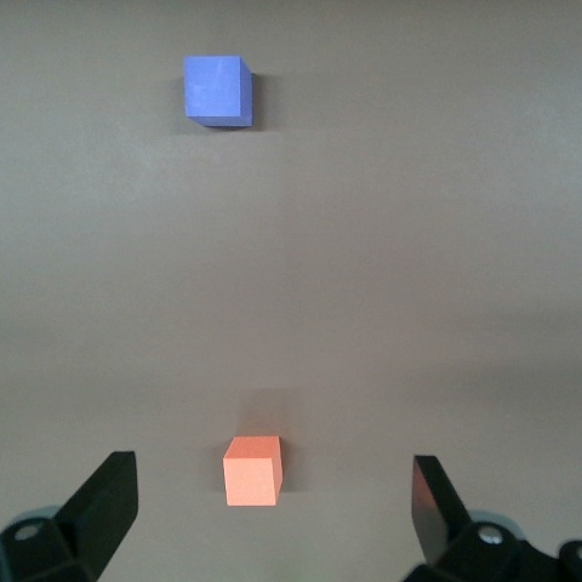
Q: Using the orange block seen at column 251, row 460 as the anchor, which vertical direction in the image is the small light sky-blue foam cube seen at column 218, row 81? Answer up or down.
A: Up
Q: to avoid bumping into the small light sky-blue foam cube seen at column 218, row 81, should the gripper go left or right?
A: Right
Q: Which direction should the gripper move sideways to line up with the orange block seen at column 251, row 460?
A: Left
